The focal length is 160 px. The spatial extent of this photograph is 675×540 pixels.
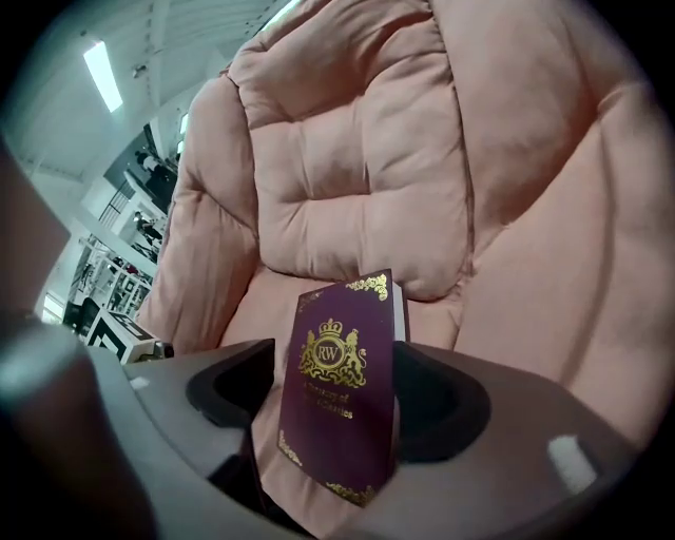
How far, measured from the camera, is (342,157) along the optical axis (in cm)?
17.7

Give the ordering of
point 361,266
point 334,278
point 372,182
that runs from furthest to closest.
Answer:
point 334,278, point 361,266, point 372,182

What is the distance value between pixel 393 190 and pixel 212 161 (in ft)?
1.07

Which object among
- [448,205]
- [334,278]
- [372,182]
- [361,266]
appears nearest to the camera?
[448,205]

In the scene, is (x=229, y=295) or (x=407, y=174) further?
(x=229, y=295)

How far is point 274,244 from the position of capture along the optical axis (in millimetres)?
283

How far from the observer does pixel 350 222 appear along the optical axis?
203 mm

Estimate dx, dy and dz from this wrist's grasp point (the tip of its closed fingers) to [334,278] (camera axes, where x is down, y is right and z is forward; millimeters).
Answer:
(-32, 9, 147)

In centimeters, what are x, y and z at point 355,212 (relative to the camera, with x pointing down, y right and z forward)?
(-6.8, 2.8, 19.8)

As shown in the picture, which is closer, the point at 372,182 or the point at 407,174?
the point at 407,174

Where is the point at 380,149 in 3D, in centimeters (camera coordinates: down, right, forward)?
(-12.3, 4.9, 14.3)

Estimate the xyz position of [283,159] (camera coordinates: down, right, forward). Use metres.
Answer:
(-0.167, -0.080, 0.219)

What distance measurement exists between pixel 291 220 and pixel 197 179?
0.22 metres

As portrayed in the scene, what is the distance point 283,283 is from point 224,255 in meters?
0.13

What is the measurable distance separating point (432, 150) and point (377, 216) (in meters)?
0.09

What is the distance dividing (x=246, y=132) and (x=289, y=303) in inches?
13.13

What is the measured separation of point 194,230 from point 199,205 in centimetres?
5.4

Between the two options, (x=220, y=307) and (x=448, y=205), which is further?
(x=220, y=307)

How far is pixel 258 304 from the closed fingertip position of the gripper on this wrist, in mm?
221

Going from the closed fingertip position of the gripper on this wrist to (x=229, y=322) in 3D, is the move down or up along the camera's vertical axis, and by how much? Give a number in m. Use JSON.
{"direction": "down", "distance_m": 0.061}

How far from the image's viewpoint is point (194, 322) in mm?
221

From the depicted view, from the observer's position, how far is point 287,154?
21.2cm

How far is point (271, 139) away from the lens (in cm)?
21.2

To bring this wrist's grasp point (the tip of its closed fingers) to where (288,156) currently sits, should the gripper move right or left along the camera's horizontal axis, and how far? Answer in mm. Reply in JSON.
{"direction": "left", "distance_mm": 63}

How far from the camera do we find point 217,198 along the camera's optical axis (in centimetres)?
26.2

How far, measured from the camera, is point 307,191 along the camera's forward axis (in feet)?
0.77

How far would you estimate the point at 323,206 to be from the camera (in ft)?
0.76
